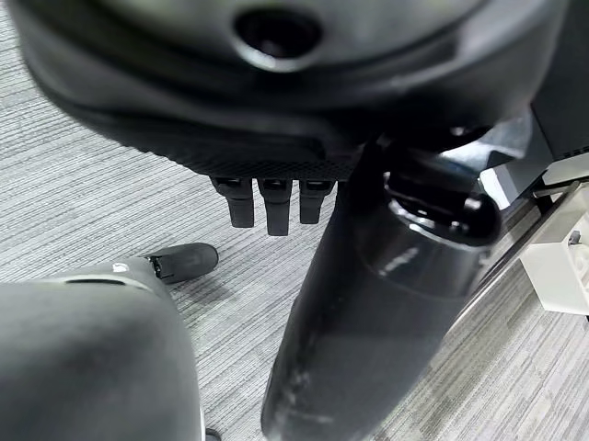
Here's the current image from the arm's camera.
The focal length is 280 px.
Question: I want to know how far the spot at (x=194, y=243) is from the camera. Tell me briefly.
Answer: Approximately 21.5 inches.

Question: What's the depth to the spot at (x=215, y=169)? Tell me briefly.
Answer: Close to 3.2 inches.

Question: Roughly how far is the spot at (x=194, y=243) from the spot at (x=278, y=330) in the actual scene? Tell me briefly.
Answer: Roughly 10.1 inches in a straight line.

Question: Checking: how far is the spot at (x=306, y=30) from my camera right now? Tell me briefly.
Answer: Estimated at 1.7 inches.

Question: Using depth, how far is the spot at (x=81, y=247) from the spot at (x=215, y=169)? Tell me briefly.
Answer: Roughly 22.3 inches.

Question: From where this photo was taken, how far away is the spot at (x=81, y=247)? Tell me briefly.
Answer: Roughly 19.8 inches.

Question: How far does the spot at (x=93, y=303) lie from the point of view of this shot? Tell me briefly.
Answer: Around 5.9 inches.

